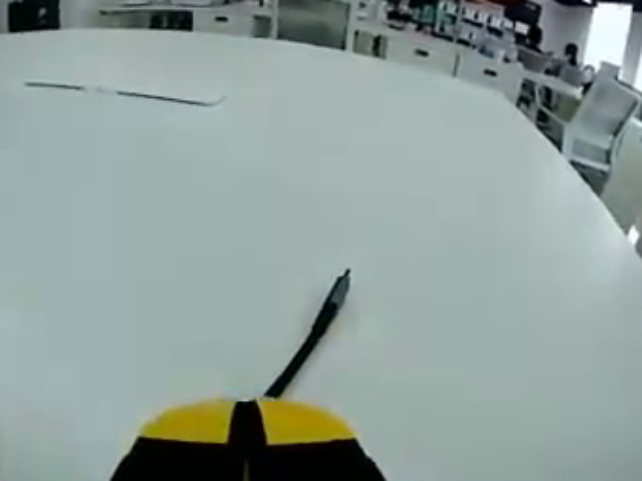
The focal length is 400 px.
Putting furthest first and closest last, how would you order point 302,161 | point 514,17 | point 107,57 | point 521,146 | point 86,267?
point 514,17 > point 107,57 > point 521,146 > point 302,161 > point 86,267

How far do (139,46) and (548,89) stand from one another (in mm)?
2397

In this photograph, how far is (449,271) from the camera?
21.5 centimetres

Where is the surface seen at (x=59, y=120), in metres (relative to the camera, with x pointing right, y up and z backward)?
(-0.245, 0.116, -0.310)

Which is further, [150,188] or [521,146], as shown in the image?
[521,146]

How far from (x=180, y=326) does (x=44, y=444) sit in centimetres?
7.1

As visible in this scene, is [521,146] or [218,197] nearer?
[218,197]

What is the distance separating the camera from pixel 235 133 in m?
0.330

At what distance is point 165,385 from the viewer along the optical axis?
12.4 centimetres

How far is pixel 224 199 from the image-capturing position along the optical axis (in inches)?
9.23

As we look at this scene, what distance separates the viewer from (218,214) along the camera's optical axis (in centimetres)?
22.0

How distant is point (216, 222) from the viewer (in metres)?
0.212

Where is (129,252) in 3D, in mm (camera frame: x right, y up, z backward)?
(-91, -6, -177)

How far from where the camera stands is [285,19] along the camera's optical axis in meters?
1.859

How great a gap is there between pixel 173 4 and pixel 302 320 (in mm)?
2704

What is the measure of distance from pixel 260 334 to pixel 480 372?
95mm

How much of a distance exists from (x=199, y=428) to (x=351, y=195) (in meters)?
0.201

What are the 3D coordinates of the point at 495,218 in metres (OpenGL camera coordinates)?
(0.133, 0.015, -0.283)

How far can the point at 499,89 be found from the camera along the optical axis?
6.718 feet

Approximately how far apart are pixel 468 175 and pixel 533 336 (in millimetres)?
197

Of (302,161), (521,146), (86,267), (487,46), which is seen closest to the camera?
(86,267)

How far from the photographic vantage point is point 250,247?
0.200m
